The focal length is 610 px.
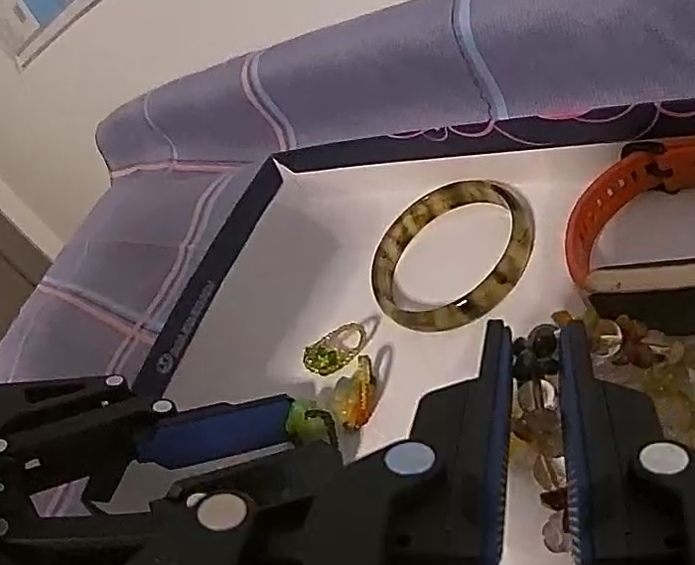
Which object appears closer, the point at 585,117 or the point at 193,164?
the point at 585,117

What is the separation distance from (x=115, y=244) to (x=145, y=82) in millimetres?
171

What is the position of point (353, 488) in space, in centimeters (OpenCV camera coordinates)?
(0.0, 2.7, 7.9)

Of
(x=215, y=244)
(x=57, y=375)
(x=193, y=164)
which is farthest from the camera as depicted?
(x=193, y=164)

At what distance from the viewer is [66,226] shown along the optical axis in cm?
129.0

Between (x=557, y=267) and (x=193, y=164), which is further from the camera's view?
(x=193, y=164)

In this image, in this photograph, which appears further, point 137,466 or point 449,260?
point 137,466

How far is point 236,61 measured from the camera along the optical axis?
1.314ft

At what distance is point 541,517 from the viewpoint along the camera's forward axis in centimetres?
14.8

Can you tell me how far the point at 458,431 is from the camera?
9.2 centimetres

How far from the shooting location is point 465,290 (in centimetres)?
20.7

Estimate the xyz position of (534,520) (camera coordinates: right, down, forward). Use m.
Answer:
(0.045, 0.065, 0.149)

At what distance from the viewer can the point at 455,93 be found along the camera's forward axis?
292mm

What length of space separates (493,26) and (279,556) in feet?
0.80

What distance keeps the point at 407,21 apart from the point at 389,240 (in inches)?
4.91

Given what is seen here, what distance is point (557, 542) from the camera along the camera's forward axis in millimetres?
136

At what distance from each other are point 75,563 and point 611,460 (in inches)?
5.23

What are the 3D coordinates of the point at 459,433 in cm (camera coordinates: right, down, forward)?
(1.6, 2.4, 9.2)

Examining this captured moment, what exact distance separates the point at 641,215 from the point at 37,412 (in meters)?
0.22

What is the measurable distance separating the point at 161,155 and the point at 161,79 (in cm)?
6.7

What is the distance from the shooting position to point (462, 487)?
81 millimetres

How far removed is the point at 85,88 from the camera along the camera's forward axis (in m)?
0.62

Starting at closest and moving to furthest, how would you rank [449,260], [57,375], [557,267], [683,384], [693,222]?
[683,384]
[693,222]
[557,267]
[449,260]
[57,375]
